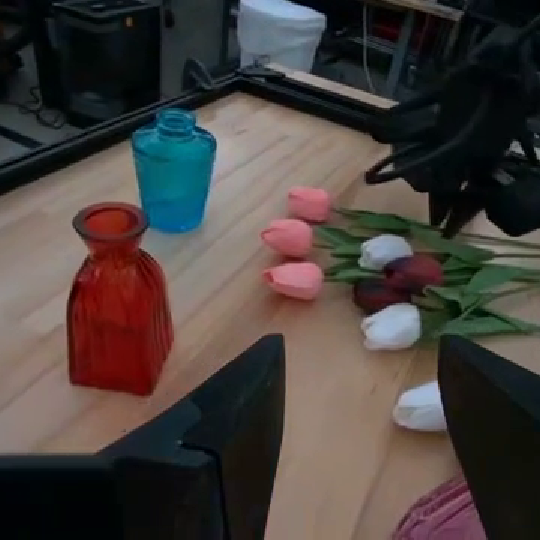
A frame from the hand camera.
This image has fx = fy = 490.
[request] To check whether a tray fits between them, you run a ruler from the dark maroon tulip near (413, 272) toward the red vase near (119, 315). Which way in the picture does it point, left or right?
[reply] left
[request] With a close-up lens at one fixed working distance, which of the dark maroon tulip near (413, 272) or the blue vase near (173, 144) would take less scanning to image completely?
[reply] the dark maroon tulip
[request] From the camera's view, which of right or left makes the statement 'the red vase near (119, 315) lies to the ___ of the dark maroon tulip near (413, 272)' true?
[reply] left
[request] To protect a centred gripper from the blue vase near (173, 144), on which side should a bumper pad go, right or left?
[reply] left
[request] If an editor dragged the two together until they overlapped, respecting occlusion by depth, which of the blue vase near (173, 144) or the red vase near (119, 315) would get covered?
[reply] the blue vase
[request] If the blue vase near (173, 144) were shoved to the left across the picture, would it head toward the middle or the edge?
[reply] the edge
